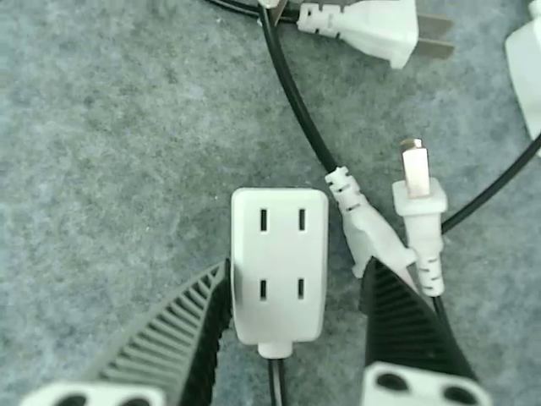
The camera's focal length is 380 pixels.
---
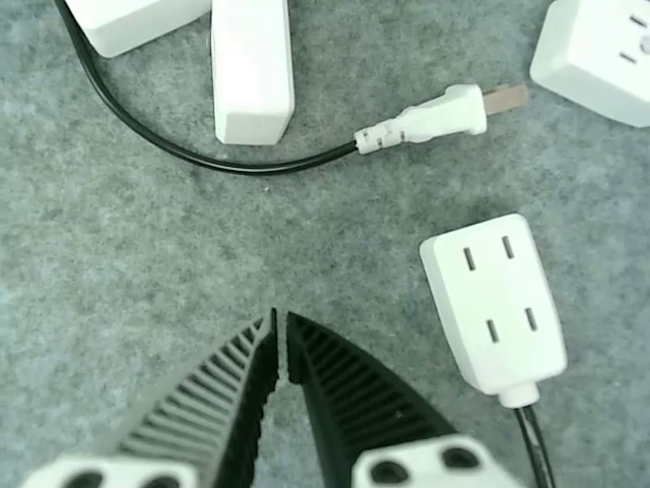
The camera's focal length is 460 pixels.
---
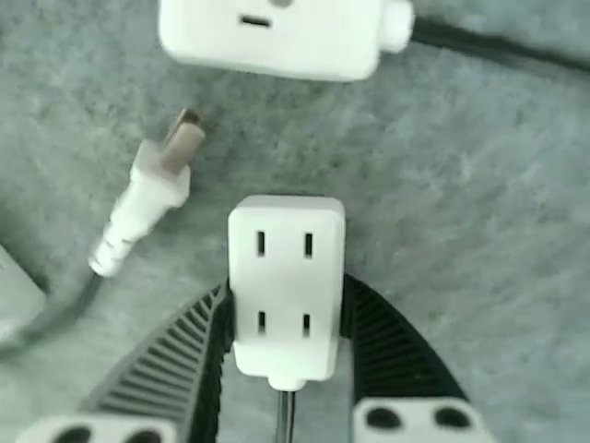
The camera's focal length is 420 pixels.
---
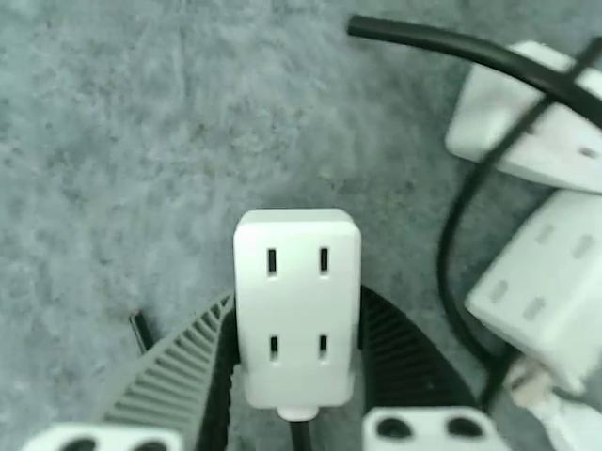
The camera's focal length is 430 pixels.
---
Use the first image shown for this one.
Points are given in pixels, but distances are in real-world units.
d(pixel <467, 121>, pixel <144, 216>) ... 4.1 inches.
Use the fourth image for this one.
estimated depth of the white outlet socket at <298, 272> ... 4.1 inches.
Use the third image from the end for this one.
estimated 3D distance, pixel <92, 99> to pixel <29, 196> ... 1.7 inches.
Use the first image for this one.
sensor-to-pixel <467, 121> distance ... 4.7 inches.
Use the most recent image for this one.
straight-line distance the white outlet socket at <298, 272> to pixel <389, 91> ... 2.6 inches.
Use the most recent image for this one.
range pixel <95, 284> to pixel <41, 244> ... 0.8 inches.
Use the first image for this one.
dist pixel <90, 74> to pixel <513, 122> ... 5.1 inches.
